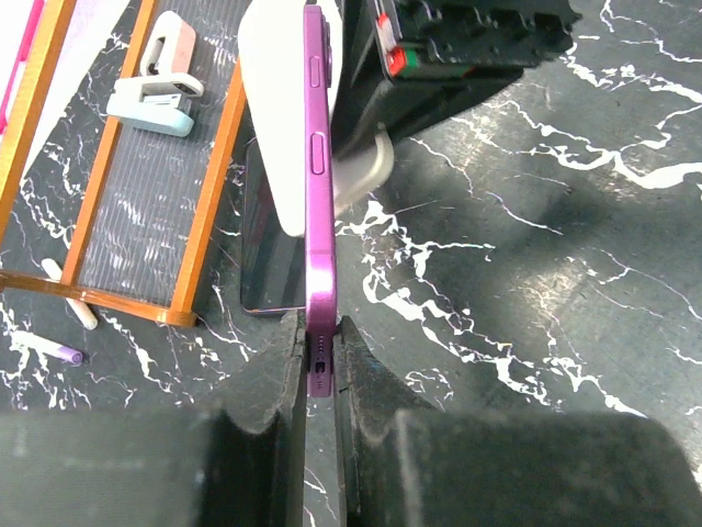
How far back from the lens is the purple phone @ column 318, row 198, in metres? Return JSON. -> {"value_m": 0.133}
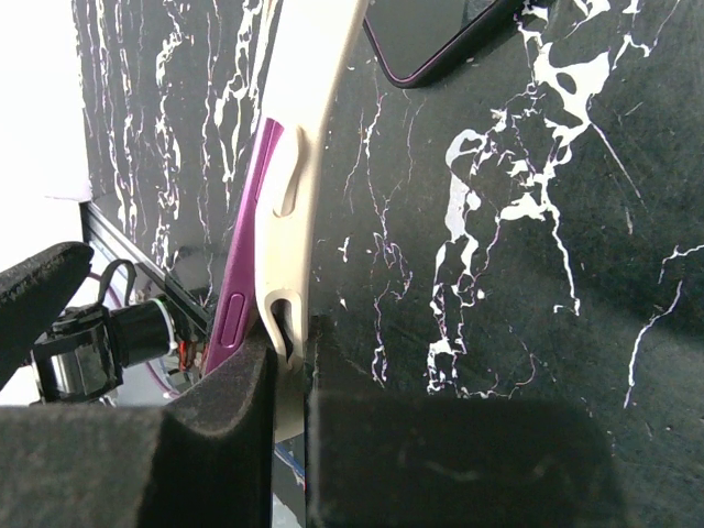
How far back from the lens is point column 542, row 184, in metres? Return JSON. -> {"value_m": 0.194}
